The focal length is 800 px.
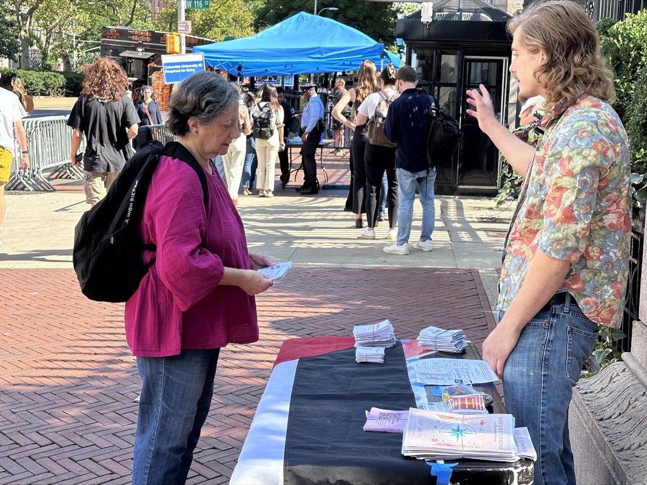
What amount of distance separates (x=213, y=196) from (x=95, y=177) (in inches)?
231

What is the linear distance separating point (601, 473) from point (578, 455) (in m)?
0.46

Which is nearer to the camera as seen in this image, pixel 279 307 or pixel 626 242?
pixel 626 242

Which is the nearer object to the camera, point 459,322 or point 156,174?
point 156,174

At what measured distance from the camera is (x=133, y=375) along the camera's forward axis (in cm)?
536

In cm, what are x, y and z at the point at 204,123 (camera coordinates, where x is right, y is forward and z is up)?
(-43, 286, 42)

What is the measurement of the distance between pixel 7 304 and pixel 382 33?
51.7 m

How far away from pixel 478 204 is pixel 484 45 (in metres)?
2.62

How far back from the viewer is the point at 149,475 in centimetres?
287

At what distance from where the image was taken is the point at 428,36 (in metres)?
12.9

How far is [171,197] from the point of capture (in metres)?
2.69

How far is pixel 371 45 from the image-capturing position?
51.9 ft

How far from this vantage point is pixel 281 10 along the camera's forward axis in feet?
194

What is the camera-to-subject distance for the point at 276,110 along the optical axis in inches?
534

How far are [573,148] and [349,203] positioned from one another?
961 cm

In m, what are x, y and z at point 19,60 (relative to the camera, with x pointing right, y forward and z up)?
(-21.72, 57.33, 12.99)

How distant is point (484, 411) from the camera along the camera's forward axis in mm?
2584

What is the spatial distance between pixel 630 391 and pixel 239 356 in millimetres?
3226

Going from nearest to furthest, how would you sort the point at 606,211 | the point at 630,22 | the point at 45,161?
1. the point at 606,211
2. the point at 630,22
3. the point at 45,161

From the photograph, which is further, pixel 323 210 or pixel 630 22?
pixel 323 210

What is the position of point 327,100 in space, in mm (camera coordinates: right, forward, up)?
(165, 30612, 5474)

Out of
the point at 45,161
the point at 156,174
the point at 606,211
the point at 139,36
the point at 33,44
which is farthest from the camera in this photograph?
the point at 33,44

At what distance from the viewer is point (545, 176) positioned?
2.25m
